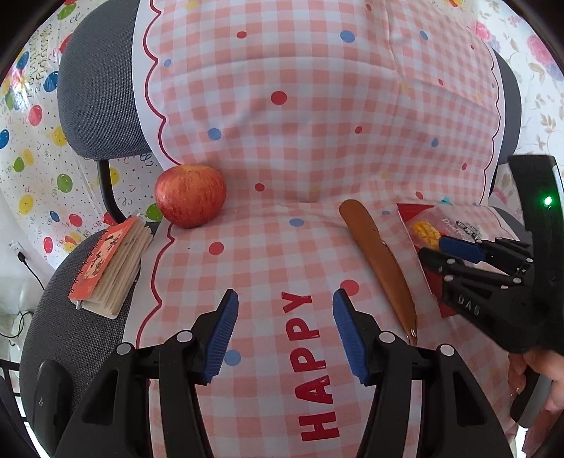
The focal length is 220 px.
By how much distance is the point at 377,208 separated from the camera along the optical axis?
27.2cm

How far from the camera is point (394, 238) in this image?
22.4 cm

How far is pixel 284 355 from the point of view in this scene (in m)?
0.13

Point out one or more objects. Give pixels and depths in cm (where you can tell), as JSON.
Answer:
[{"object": "red apple", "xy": [190, 196], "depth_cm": 19.7}, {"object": "orange spiral notebook", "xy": [109, 268], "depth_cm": 14.5}, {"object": "grey office chair", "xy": [102, 88]}]

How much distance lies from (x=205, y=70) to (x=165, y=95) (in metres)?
0.05

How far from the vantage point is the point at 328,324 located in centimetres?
14.3

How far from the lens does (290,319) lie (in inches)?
5.85

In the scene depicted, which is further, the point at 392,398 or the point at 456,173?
the point at 456,173

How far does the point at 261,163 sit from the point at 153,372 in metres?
0.23

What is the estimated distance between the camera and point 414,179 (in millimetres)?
281

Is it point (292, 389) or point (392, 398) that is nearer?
point (392, 398)

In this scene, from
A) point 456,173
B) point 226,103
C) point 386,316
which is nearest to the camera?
point 386,316

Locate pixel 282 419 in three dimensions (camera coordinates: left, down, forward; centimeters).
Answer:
(0.1, 10.8, 9.8)

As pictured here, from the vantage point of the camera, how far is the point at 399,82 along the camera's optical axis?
0.17 meters

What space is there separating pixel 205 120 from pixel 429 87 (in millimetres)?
276

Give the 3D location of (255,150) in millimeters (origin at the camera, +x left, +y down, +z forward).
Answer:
(31, -100, 224)

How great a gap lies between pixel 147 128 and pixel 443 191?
43.7 centimetres

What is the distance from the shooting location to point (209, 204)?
21.6 centimetres
